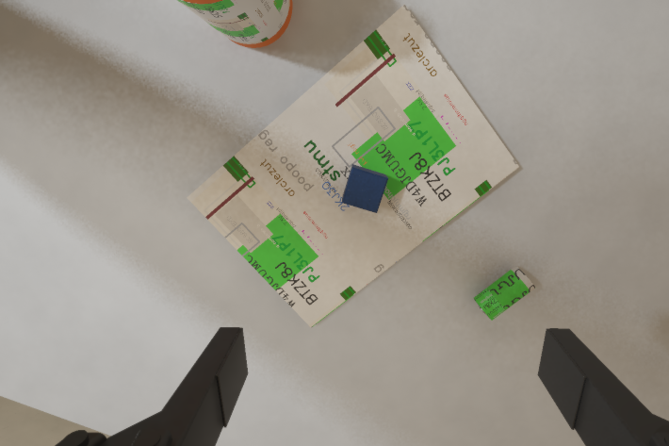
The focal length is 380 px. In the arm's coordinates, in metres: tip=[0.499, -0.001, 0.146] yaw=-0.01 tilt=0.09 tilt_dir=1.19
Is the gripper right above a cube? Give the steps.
Cube: pixel (365, 189)
Going straight down, the gripper lands at: (364, 209)
Error right in the image ≈ -0.001 m
Error up in the image ≈ 0.022 m
Image right, in the arm's axes = (cos(yaw), sin(yaw)) = (cos(-0.01), sin(-0.01)) = (1.000, -0.010)
Image up, in the arm's axes = (-sin(yaw), cos(yaw)) = (0.010, 1.000)
Move = error right · image right + error up · image up = -0.001 · (1.000, -0.010) + 0.022 · (0.010, 1.000) = (-0.001, 0.022) m
Goal = tip + move = (0.499, -0.001) + (-0.001, 0.022) = (0.498, 0.021) m
Distance to move = √((-0.001)² + 0.022²) = 0.022 m
Lined up (within 0.02 m)? 0.022 ≥ 0.02, so no
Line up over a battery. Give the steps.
Battery: pixel (504, 292)
Going straight down, the gripper lands at: (364, 209)
Error right in the image ≈ 0.127 m
Error up in the image ≈ -0.076 m
Image right, in the arm's axes = (cos(yaw), sin(yaw)) = (cos(-0.01), sin(-0.01)) = (1.000, -0.010)
Image up, in the arm's axes = (-sin(yaw), cos(yaw)) = (0.010, 1.000)
Move = error right · image right + error up · image up = 0.127 · (1.000, -0.010) + (-0.076) · (0.010, 1.000) = (0.126, -0.077) m
Goal = tip + move = (0.499, -0.001) + (0.126, -0.077) = (0.625, -0.078) m
Distance to move = √(0.126² + (-0.077)²) = 0.148 m
Lined up before moving (within 0.02 m)? 0.148 ≥ 0.02, so no
